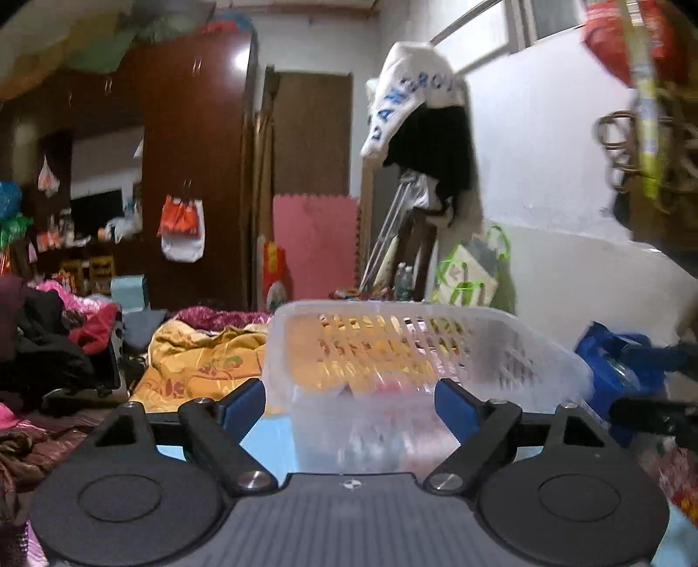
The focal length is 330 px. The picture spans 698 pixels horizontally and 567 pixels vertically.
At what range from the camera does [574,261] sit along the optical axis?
2.471ft

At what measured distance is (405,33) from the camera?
1617mm

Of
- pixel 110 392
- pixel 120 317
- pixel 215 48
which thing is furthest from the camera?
pixel 215 48

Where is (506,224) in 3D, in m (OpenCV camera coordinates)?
(0.561, -0.304, 1.049)

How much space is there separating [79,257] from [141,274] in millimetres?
664

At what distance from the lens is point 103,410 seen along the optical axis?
27.27 inches

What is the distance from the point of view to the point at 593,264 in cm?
68.2

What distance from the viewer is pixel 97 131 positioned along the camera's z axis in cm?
183.8

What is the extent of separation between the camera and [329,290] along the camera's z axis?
2.843m

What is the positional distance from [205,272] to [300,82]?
5.933 ft

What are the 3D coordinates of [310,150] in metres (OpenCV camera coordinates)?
(-0.336, -1.348, 2.524)

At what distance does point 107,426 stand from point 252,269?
2.471m

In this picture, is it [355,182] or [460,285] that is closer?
[460,285]

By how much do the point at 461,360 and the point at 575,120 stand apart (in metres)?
0.832

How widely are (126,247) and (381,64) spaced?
2.524 m

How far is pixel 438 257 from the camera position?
155.3cm

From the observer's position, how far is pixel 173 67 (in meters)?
1.612

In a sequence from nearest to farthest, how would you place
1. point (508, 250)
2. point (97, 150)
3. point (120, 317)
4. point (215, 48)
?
point (120, 317), point (508, 250), point (215, 48), point (97, 150)

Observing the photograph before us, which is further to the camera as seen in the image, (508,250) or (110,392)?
(508,250)

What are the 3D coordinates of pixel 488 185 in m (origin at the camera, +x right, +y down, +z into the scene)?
(0.538, -0.486, 1.127)

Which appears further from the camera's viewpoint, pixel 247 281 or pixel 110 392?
pixel 247 281

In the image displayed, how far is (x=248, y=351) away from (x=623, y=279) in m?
1.078

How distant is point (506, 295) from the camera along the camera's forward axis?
1063 millimetres
